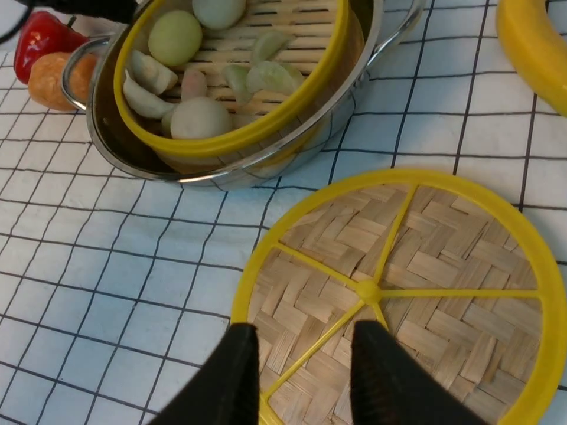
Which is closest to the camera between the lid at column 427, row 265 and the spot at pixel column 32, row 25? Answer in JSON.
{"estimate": "lid at column 427, row 265"}
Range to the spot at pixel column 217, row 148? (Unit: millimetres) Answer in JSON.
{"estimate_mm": 423}
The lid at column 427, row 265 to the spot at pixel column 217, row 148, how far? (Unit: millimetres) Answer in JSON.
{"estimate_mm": 184}
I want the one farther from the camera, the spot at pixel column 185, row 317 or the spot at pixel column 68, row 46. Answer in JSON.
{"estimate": "spot at pixel column 68, row 46"}
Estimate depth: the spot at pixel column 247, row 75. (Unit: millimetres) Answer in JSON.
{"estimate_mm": 467}
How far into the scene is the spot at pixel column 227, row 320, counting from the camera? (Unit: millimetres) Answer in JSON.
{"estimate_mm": 413}
